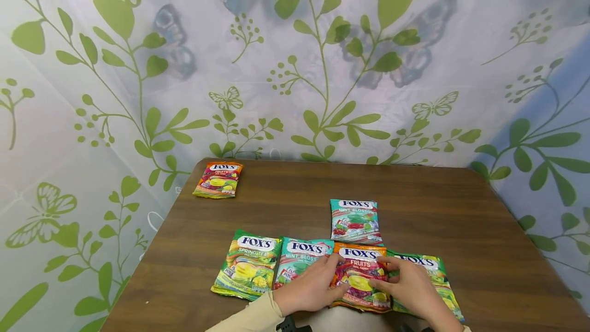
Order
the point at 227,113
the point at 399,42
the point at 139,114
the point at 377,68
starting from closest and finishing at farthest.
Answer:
the point at 399,42 → the point at 377,68 → the point at 139,114 → the point at 227,113

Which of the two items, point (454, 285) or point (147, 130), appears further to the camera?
point (147, 130)

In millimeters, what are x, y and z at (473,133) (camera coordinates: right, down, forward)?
(552, -112, 655)

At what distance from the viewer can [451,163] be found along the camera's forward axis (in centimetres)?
77.4

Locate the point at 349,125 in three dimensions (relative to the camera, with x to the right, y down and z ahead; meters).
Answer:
(0.184, -0.145, 0.682)

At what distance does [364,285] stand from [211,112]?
71.2cm

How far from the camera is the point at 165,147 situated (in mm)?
709

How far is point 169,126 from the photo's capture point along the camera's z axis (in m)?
0.68

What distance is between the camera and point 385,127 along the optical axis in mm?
642

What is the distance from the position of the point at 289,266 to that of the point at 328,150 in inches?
17.28

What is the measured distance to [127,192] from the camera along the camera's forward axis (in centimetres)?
54.9

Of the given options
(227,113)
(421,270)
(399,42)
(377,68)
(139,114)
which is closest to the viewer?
(421,270)

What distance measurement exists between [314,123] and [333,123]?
5.9cm

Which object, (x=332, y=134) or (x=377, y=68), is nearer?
(x=377, y=68)

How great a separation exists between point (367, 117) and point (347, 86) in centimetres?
12.3

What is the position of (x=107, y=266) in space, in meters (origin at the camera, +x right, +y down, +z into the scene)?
(-0.445, 0.267, 0.524)

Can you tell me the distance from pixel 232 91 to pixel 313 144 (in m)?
0.33

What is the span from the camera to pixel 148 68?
1.821 feet

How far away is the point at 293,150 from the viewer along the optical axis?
32.17 inches

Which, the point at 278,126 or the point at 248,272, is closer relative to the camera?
the point at 248,272

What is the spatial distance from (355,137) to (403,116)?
15.0 centimetres

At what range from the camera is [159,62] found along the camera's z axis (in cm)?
56.0

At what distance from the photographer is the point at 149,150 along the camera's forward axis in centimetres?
64.4
